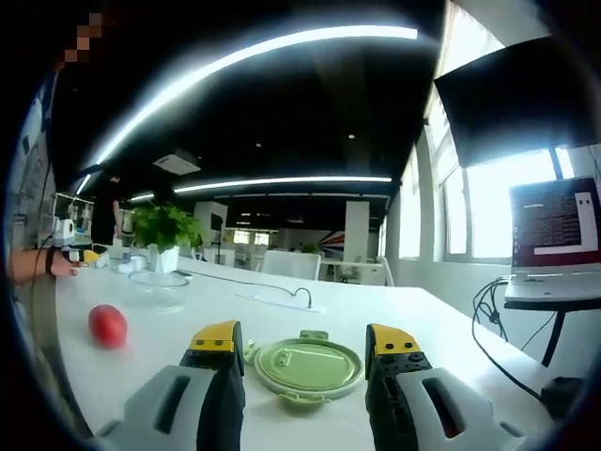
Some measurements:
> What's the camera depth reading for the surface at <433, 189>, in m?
About 1.90 m
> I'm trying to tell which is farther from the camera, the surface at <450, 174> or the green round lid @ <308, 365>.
The surface at <450, 174>
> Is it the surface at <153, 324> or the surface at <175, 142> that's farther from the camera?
The surface at <175, 142>
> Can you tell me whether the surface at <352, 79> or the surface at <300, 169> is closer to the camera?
The surface at <352, 79>
